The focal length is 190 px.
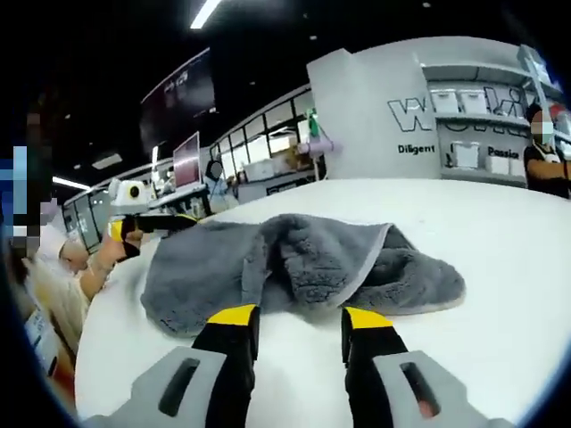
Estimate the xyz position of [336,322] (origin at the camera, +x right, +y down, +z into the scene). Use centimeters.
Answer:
(3.7, 8.8, 14.8)

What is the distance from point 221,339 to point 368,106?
2.834m

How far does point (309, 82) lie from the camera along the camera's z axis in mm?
2874

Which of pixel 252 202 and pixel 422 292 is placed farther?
pixel 252 202

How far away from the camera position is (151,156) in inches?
164.08

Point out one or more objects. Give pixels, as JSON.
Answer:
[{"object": "white table", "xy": [500, 242]}]

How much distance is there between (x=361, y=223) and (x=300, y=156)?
8.575 ft

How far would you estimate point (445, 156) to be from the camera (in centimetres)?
167.7

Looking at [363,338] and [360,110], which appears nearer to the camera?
[363,338]

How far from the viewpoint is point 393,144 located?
2.147 metres

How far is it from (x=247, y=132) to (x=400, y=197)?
5229 mm

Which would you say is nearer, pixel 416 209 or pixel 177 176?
pixel 416 209

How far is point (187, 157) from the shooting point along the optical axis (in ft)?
2.464

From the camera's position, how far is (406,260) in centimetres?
14.8

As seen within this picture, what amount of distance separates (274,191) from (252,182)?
12.71 inches

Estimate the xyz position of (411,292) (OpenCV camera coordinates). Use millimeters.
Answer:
(98, 59, 130)

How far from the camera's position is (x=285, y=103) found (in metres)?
3.658

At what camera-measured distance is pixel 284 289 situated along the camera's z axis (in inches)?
7.43
